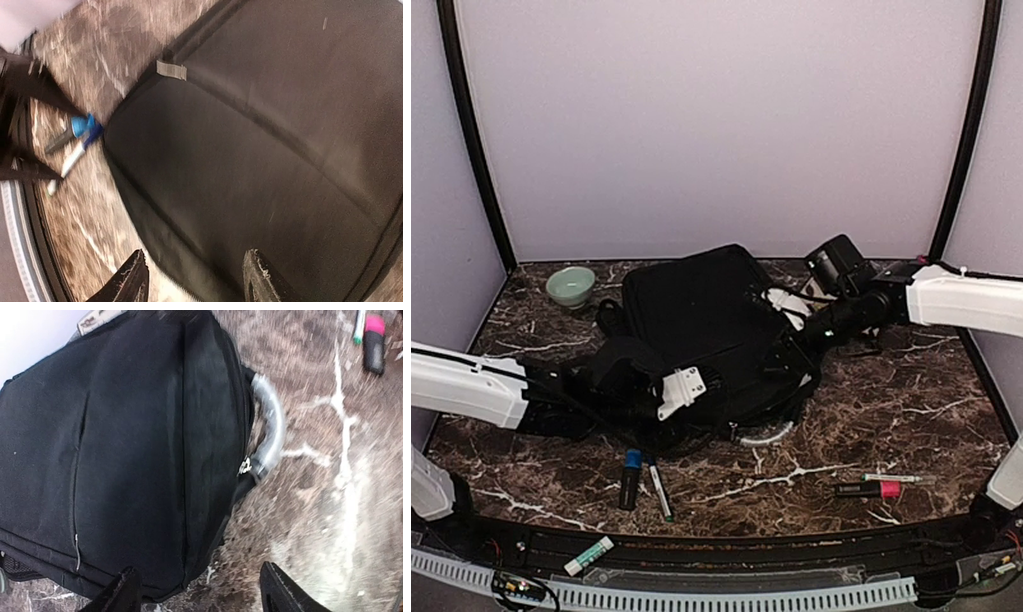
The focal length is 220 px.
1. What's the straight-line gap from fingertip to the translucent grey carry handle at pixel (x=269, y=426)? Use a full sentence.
From the end effector fingertips to the translucent grey carry handle at pixel (x=269, y=426) it is 15.3 centimetres.
